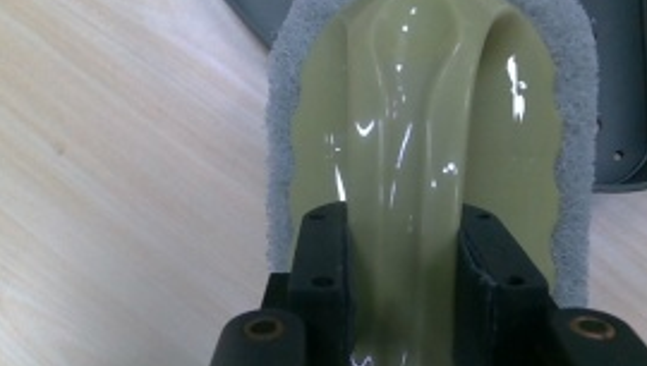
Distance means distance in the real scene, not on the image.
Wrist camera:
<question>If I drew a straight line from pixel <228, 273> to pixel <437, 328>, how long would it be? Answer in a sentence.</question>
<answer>The actual distance between pixel <228, 273> and pixel <437, 328> is close to 17 centimeters.</answer>
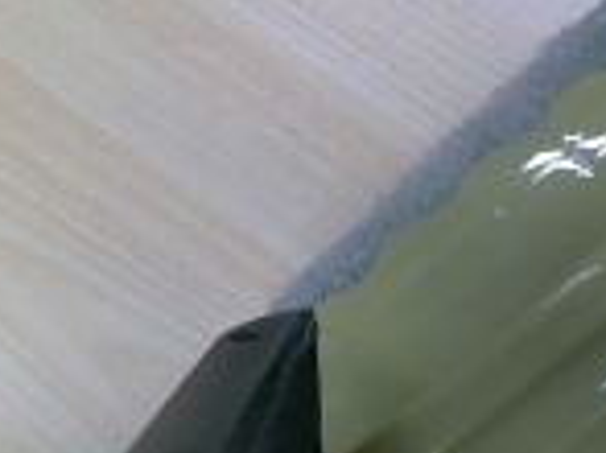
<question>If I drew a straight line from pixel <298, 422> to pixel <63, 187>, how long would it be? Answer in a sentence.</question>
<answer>The actual distance between pixel <298, 422> and pixel <63, 187> is close to 11 centimeters.</answer>
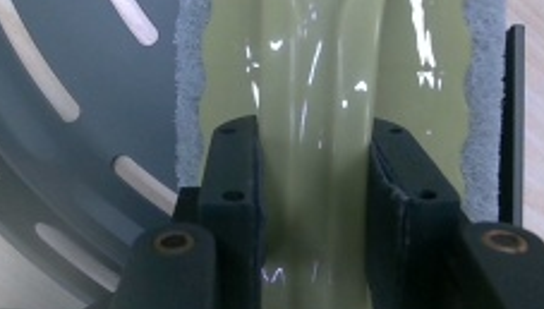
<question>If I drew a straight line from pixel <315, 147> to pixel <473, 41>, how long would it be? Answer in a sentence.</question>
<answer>The actual distance between pixel <315, 147> and pixel <473, 41> is close to 5 centimeters.</answer>
